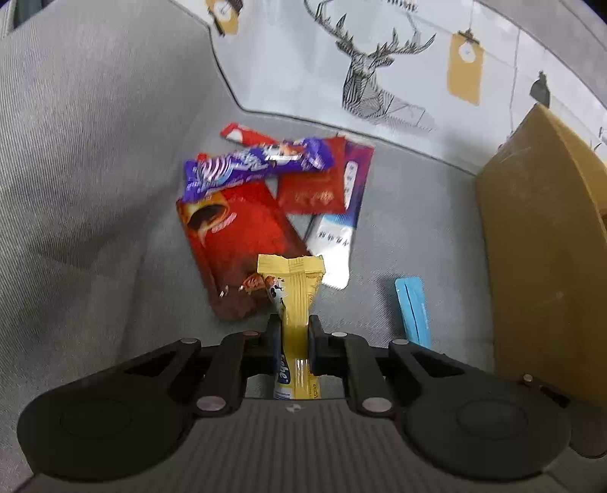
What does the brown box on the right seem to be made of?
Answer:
Cardboard
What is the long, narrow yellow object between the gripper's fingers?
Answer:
It looks like a snack bar in a yellow wrapper.
So how far away from us is the spot at pixel 65,349 in this picture in mm? Number only.
Answer:
109
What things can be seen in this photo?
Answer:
There are red, purple, yellow and blue wrapped items on grey fabric, a brown cardboard box, a white printed sheet with a deer drawing, and a black gripper.
